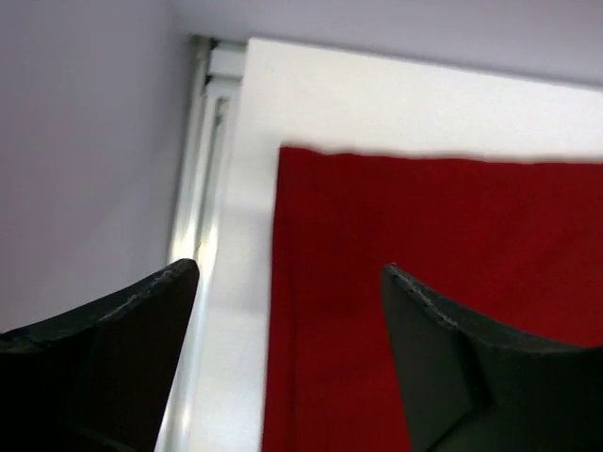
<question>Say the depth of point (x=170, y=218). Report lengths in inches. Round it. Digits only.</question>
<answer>12</answer>
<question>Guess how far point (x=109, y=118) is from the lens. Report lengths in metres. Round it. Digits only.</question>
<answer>0.22</answer>
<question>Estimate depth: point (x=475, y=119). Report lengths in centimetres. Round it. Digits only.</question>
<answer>29</answer>
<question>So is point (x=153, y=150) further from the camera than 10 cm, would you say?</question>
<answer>Yes.</answer>
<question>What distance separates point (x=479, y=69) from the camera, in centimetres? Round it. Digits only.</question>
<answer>29</answer>
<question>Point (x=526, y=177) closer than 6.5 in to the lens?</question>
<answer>No.</answer>
